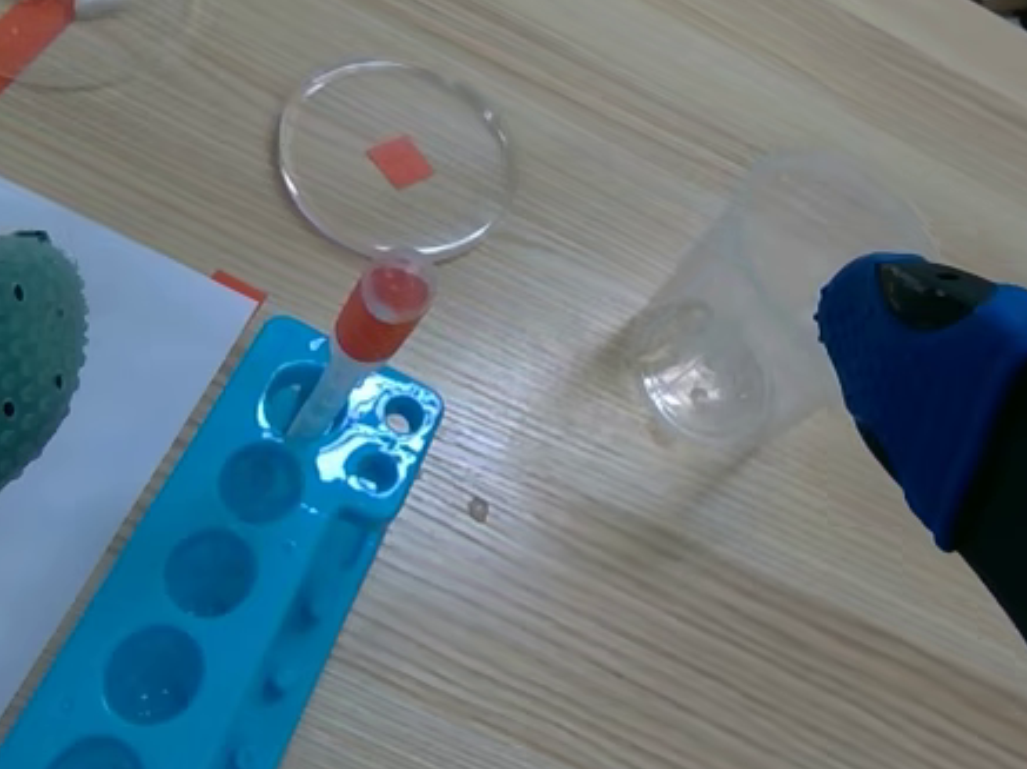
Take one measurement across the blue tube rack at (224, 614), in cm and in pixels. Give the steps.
True span ≈ 5.4 cm
Opposite edges: (115, 558), (316, 684)
Apparent span = √((316 - 115)² + (684 - 558)²) = 237 px
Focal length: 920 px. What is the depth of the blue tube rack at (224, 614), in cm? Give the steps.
Distance from the camera = focal length × true span / apparent span = 920 × 5.4 / 237 = 21.0 cm
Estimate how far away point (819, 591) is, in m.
0.307
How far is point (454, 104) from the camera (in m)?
0.361
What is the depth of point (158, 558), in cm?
19.8
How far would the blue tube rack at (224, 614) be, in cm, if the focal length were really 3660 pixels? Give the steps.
Distance from the camera = focal length × true span / apparent span = 3660 × 5.4 / 237 = 83.4 cm
